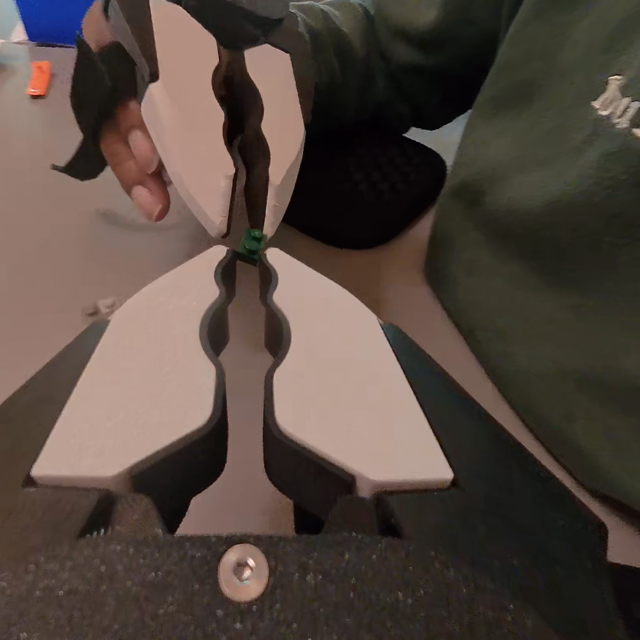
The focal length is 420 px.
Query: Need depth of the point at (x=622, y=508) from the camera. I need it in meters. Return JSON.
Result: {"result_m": 0.236}
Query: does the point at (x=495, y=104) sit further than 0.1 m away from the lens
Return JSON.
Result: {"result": true}
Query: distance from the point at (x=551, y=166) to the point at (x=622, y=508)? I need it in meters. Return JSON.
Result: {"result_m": 0.171}
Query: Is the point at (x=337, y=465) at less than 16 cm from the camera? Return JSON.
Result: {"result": true}
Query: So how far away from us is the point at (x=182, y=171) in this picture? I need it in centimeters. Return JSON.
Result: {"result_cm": 13.4}
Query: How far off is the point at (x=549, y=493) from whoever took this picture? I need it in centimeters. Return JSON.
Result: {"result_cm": 7.2}
